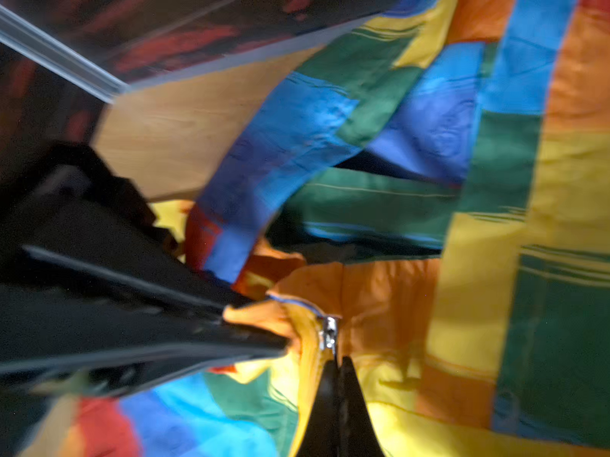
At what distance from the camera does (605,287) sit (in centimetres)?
7.9

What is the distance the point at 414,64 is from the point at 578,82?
0.230 ft

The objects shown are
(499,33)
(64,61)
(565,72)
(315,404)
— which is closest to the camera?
(315,404)

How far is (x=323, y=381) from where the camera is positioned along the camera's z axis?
0.262ft

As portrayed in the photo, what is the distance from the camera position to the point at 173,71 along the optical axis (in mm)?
400

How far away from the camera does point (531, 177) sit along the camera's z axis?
92 mm

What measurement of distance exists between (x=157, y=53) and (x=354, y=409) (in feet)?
1.613

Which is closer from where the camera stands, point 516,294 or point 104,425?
point 516,294

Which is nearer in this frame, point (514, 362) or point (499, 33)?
point (514, 362)

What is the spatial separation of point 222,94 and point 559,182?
303 mm

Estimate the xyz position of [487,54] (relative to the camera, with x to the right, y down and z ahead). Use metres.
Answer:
(0.091, -0.081, 0.120)

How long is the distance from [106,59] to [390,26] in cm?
52.7

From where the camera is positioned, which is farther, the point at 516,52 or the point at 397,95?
the point at 397,95

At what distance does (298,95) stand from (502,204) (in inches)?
4.39

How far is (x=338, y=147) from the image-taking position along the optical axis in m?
0.139

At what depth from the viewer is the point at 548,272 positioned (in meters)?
0.086

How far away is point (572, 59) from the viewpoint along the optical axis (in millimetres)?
91

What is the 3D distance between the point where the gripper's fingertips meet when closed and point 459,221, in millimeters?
79

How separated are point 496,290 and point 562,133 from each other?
0.061 meters

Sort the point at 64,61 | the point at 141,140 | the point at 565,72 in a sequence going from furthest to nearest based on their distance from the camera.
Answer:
the point at 64,61
the point at 141,140
the point at 565,72

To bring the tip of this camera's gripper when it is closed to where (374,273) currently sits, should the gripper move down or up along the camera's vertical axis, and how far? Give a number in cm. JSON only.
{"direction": "up", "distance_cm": 3.1}

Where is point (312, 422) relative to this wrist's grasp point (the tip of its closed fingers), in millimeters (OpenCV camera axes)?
(-7, -3, -28)

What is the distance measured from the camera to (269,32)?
11.31 inches

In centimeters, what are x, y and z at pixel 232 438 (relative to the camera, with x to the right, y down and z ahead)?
(-4.7, 13.0, 17.5)

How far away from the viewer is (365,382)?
10.7cm

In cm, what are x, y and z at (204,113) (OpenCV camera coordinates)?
(-11.3, -12.3, 30.3)

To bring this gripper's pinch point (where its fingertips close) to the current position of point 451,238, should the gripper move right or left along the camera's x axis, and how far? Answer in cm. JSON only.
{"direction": "right", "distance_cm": 5.5}
